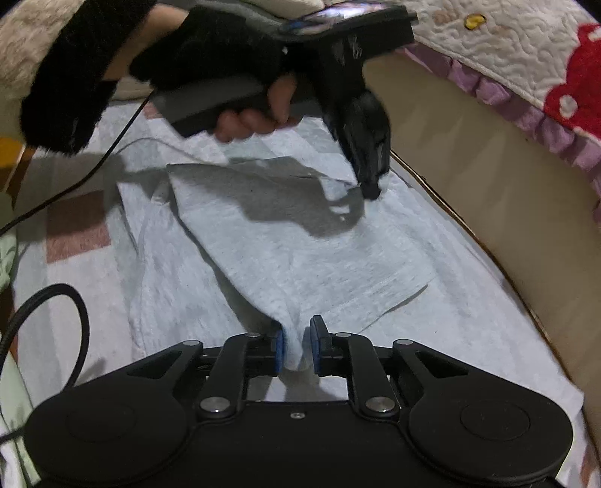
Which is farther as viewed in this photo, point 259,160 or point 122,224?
point 259,160

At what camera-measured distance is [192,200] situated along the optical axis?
19.4 centimetres

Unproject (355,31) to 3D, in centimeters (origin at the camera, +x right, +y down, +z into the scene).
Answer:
(3.4, -13.3, 11.9)

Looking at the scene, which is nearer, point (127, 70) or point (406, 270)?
point (127, 70)

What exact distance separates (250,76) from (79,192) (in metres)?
0.174

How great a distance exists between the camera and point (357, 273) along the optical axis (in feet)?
0.684

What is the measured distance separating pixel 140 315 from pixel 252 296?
2.69 inches

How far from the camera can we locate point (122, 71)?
4.83 inches

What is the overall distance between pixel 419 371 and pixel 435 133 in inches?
17.87

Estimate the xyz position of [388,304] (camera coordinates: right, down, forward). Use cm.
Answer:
(6.9, 3.2, 20.1)

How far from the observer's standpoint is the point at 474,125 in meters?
0.334

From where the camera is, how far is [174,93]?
0.140 metres

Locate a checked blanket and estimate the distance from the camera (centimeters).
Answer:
(75, 225), 16.3 centimeters

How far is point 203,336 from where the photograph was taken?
142mm

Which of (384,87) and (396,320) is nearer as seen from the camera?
(396,320)

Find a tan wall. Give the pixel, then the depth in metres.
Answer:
[488, 169], 0.339 metres

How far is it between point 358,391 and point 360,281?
0.147m

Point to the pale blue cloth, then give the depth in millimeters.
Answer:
[300,244], 207 millimeters

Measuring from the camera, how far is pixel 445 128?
0.377 m

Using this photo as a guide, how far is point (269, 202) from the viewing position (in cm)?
21.8
